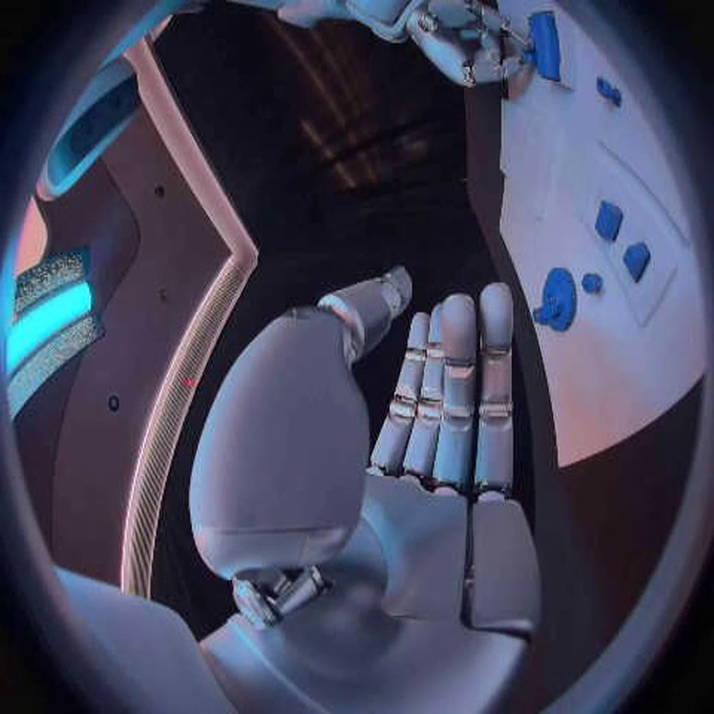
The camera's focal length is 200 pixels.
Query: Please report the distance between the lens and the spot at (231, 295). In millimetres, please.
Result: 1460 millimetres
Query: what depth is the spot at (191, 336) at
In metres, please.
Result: 1.249 metres
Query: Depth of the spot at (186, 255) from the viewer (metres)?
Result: 1.192 metres
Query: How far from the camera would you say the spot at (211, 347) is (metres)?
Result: 1.378 metres
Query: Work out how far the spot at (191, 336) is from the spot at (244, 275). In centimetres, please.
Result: 60.8 centimetres
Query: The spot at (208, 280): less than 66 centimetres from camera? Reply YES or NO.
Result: NO
